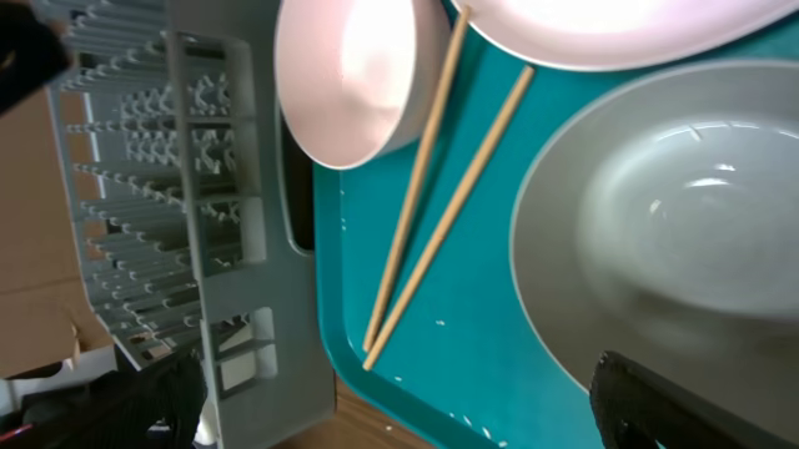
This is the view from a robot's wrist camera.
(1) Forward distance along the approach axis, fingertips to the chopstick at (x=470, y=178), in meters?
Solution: About 0.139 meters.
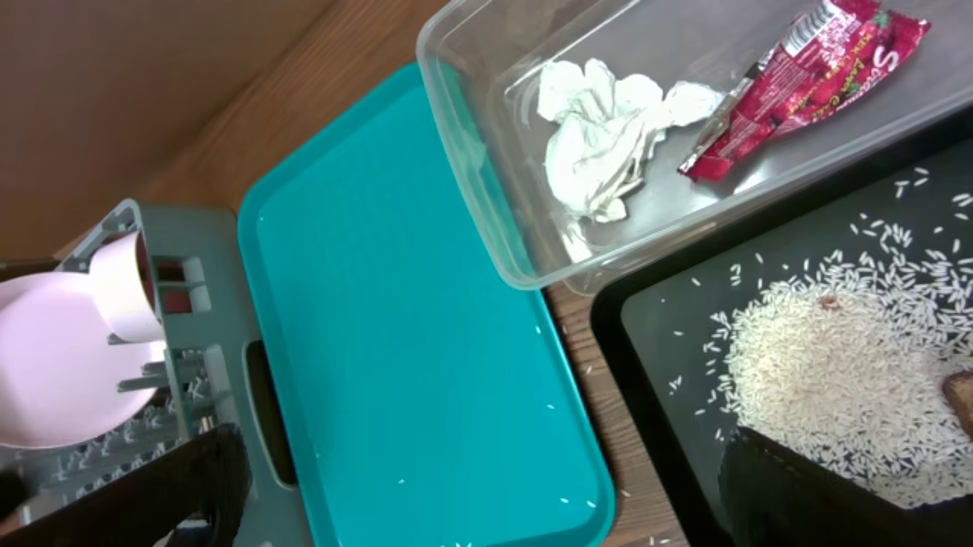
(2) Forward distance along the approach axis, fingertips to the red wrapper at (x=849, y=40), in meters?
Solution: About 0.231 meters.
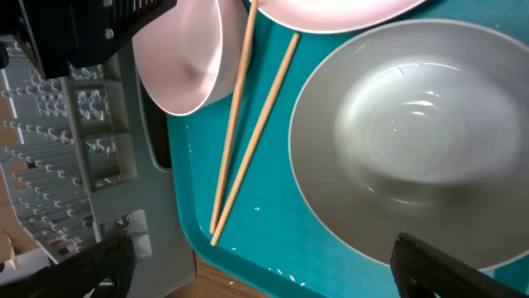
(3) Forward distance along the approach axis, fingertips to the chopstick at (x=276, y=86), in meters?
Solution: About 0.138 meters.
